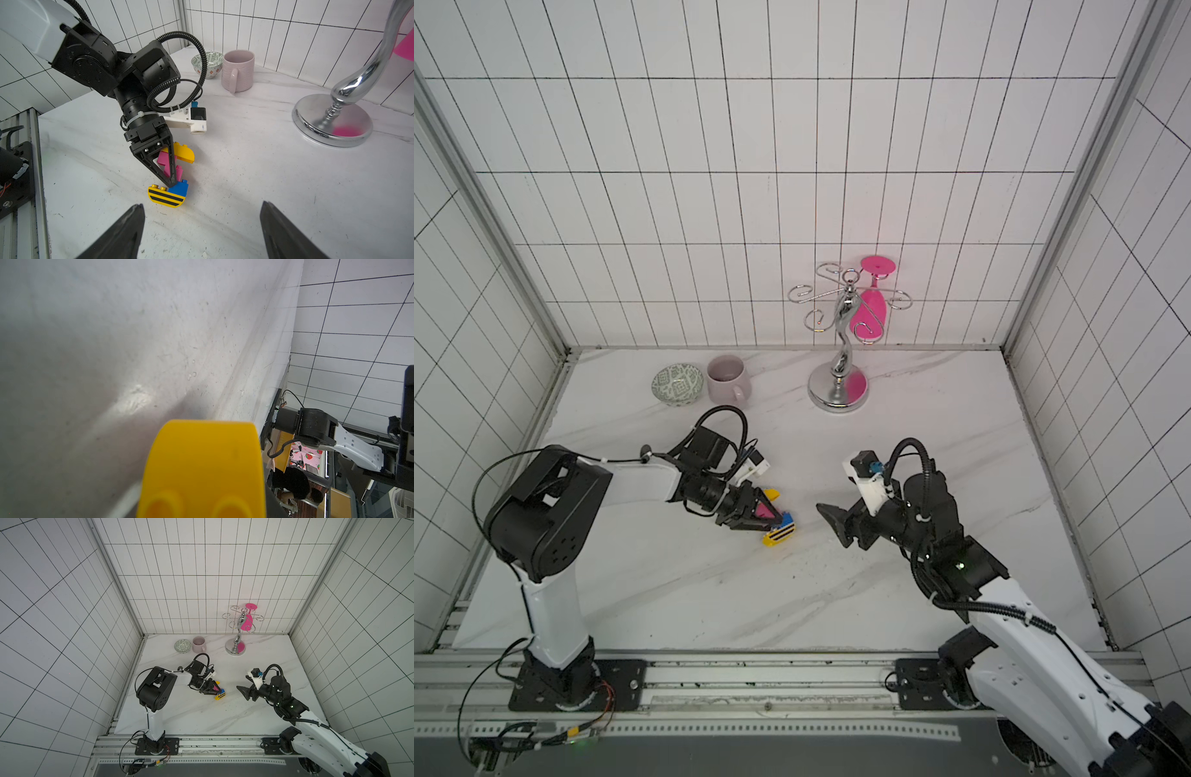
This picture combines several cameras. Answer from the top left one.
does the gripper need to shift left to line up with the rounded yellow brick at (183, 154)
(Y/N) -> Y
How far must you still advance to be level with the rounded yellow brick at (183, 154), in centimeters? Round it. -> 16
